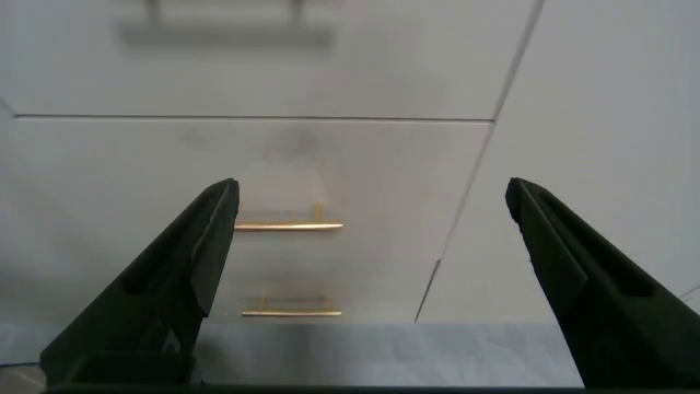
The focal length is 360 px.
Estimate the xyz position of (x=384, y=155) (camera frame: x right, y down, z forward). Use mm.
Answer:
(37, -41, 355)

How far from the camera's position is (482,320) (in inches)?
30.03

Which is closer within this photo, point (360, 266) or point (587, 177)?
point (587, 177)

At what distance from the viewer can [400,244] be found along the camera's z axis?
1.622 feet

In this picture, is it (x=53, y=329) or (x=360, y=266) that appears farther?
(x=53, y=329)

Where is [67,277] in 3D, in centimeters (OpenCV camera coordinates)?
(-43.5, 12.5, 54.9)

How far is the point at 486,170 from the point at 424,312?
16.40 inches

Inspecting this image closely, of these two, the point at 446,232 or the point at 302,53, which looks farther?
the point at 446,232

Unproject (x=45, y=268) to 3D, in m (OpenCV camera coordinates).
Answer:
(-0.448, 0.107, 0.525)

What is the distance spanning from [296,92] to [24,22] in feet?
0.614

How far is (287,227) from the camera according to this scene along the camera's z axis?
16.30 inches

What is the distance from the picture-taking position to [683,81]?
29.9 cm

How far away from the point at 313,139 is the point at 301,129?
0.016m

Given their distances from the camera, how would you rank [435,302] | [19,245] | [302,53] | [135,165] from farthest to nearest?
[435,302] > [19,245] > [135,165] > [302,53]

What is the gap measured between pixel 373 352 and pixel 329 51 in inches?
23.76

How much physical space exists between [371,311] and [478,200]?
14.32 inches

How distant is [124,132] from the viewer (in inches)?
12.48

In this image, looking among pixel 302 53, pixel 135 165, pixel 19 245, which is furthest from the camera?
pixel 19 245

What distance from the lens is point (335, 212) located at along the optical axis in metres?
0.426

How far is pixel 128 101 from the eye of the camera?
0.291 m

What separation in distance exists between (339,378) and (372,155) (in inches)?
19.74

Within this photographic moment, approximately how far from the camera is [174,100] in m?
0.292

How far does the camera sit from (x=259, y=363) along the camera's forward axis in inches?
27.57
